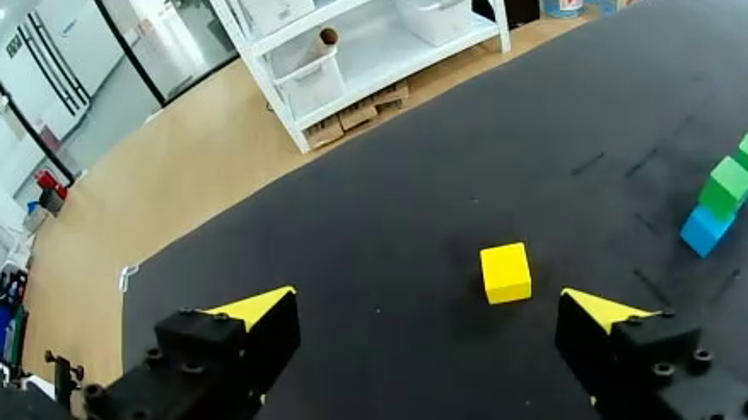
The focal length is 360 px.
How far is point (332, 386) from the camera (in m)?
0.217
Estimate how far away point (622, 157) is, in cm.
29.0
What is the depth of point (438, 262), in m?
0.270
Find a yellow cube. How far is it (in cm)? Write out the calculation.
Location: (506, 275)
Opposite edges: (484, 277), (528, 269)
Size in the image = √((528 − 484)² + (277 − 269)²) = 45 px
Physical size ≈ 2.9 cm
Distance = focal length × physical size ÷ size in the image = 360 × 2.9 ÷ 45 = 23.2 cm
